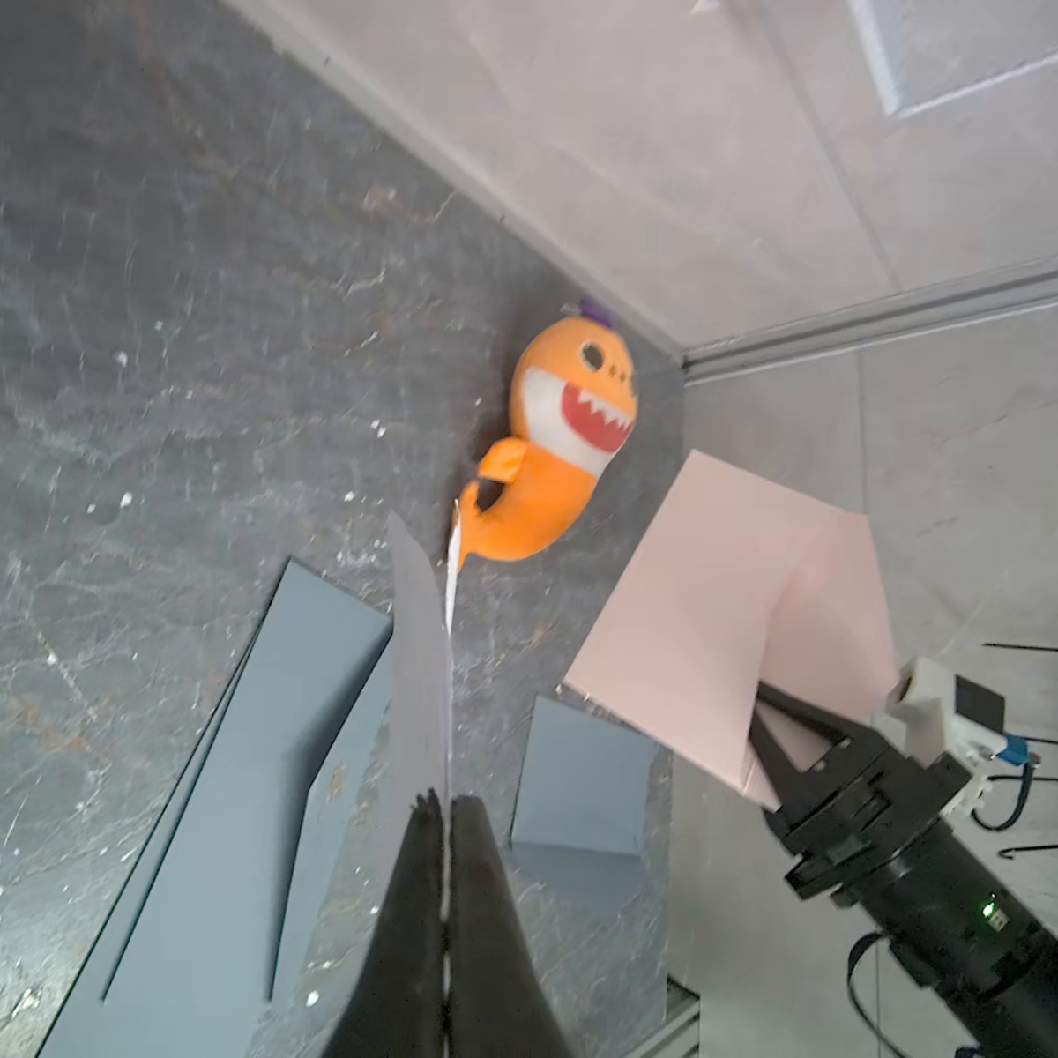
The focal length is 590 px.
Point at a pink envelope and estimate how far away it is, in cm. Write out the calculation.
Pixel: (703, 606)
Endpoints: (685, 758), (829, 504)
Span in the image = √((829 - 685)² + (758 - 504)²) = 292 px
True span ≈ 17.6 cm
Depth = focal length × true span / span in the image = 590 × 17.6 / 292 = 35.6 cm
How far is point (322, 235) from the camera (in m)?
0.399
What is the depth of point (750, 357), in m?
0.777
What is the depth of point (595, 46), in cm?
40.6
